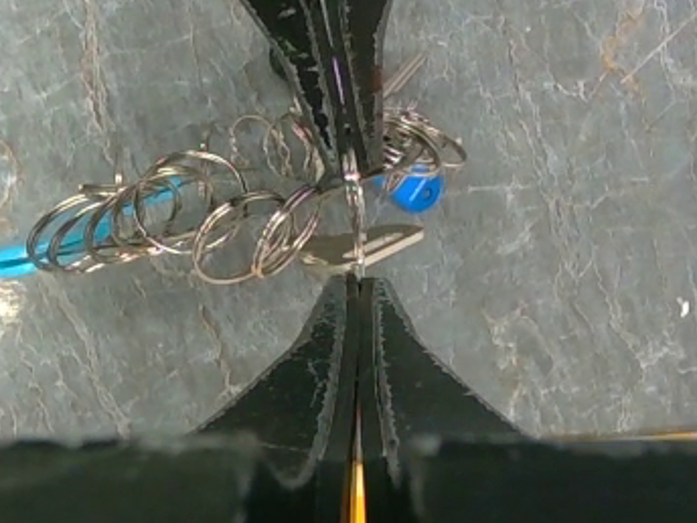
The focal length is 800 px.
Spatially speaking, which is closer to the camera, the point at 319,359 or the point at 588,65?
the point at 319,359

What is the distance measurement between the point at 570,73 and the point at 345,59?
258 mm

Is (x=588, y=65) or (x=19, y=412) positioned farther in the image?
(x=588, y=65)

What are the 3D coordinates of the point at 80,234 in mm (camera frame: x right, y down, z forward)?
(-103, -11, 309)

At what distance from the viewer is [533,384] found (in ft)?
1.26

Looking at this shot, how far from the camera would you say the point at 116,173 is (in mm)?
312

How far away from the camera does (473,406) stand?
0.09 metres

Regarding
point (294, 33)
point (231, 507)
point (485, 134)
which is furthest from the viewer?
point (485, 134)

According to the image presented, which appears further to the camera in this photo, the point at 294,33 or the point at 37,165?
the point at 37,165

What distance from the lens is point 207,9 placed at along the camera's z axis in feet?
1.03

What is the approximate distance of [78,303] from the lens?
315 millimetres

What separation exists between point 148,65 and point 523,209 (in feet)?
0.59

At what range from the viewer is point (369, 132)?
15.8 cm

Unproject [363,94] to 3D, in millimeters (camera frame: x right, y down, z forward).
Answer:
(3, -32, 147)

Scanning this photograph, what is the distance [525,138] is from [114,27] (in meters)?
0.19

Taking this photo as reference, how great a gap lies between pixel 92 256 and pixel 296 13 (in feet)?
0.67

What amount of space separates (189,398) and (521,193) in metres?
0.17

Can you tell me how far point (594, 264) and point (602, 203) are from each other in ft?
0.10

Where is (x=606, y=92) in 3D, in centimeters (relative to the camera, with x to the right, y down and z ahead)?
(12.5, -8.2, 37.4)

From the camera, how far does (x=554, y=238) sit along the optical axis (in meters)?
0.38

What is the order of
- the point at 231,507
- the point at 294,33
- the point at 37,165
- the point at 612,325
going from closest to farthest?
1. the point at 231,507
2. the point at 294,33
3. the point at 37,165
4. the point at 612,325

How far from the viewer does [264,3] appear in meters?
0.12

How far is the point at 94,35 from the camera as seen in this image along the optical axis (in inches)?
11.89
